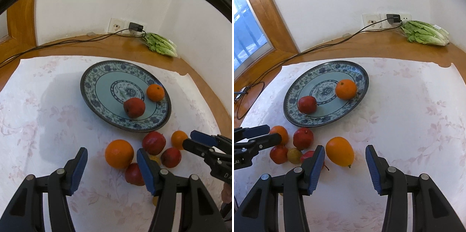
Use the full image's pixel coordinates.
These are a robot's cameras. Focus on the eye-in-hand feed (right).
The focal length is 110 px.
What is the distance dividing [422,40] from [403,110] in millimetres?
351

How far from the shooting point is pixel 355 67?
22.6 centimetres

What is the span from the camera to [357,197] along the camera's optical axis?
4.45 inches

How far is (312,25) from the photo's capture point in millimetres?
366

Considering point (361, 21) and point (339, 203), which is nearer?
point (339, 203)

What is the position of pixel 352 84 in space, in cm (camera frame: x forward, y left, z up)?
(17.6, -0.4, 4.9)

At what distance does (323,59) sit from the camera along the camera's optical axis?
1.106ft

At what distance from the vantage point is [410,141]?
136 mm

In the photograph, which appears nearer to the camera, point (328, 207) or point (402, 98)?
point (328, 207)

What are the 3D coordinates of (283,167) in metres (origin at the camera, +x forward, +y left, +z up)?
(0.152, 0.110, -0.084)

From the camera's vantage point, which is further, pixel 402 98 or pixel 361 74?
pixel 361 74

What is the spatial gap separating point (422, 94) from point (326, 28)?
1.573 feet

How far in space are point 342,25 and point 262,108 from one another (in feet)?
1.528

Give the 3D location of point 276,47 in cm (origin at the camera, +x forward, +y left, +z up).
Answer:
(38.0, 33.7, 32.2)

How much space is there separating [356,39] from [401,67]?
11.01 inches

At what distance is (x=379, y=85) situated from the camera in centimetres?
20.5

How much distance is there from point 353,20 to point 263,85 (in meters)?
0.488

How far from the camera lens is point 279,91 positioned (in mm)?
276

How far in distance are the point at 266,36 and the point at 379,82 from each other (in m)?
0.576

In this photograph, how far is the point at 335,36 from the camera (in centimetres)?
43.8

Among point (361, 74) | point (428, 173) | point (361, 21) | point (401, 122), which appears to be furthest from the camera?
point (361, 21)

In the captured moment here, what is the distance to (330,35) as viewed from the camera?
43.0 centimetres

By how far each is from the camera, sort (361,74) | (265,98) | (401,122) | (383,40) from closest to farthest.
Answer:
(401,122) < (361,74) < (265,98) < (383,40)
